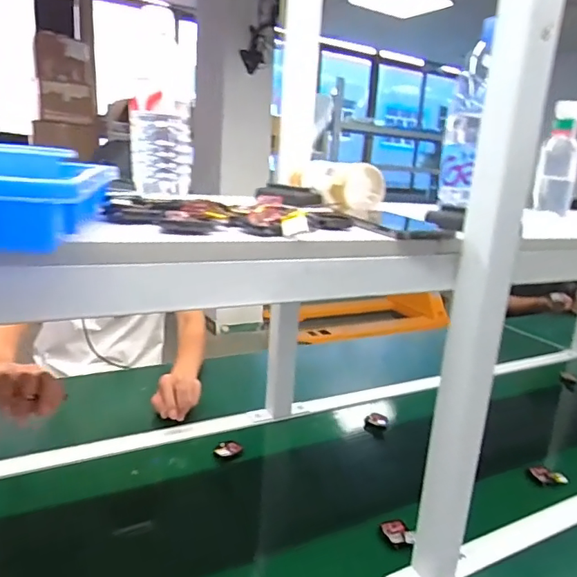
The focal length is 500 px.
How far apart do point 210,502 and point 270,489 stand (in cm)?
28.3

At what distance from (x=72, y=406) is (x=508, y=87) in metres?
1.237

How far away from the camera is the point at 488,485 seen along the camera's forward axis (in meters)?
0.774

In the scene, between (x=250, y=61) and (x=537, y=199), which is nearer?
(x=537, y=199)

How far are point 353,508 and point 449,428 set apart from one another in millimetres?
454

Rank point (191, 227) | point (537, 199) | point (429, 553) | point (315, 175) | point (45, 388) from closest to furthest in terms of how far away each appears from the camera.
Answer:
1. point (191, 227)
2. point (429, 553)
3. point (45, 388)
4. point (315, 175)
5. point (537, 199)

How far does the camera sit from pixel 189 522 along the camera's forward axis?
118.8 centimetres

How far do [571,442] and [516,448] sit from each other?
0.754ft

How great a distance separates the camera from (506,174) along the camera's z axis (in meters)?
0.460

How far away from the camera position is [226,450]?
816mm

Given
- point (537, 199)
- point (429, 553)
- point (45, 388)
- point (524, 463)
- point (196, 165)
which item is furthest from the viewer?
point (196, 165)

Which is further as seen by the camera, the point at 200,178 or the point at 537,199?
the point at 200,178

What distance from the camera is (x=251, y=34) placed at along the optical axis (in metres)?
2.490

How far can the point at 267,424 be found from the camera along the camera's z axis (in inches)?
37.81

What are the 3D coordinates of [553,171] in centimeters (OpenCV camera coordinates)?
(48.2, -21.3, 89.0)

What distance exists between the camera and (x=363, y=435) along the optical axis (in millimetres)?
926

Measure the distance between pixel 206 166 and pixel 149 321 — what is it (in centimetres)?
161.5

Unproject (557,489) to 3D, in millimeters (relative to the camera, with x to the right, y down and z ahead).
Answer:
(411, 307, 737)

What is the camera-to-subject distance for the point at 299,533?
0.944 m

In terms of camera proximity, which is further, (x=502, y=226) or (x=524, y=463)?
(x=524, y=463)

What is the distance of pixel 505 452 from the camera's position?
1489mm

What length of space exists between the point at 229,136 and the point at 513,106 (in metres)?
2.300

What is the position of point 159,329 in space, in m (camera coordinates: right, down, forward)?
(-0.330, 0.107, 1.314)
